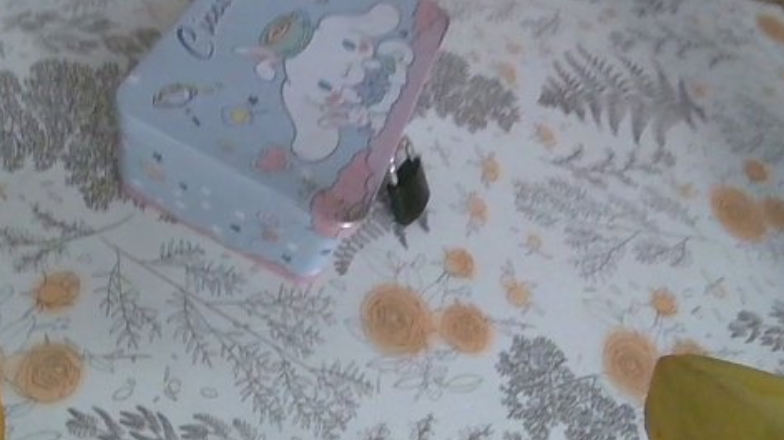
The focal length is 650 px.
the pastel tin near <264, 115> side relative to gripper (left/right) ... Left.
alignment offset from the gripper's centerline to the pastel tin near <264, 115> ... 2.4 cm to the left, then 4.6 cm down.
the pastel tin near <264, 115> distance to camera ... 31.3 cm.
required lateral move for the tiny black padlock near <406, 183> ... Right.
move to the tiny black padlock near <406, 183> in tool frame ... 5.3 cm to the right, then 10.6 cm down, then 26.4 cm forward.
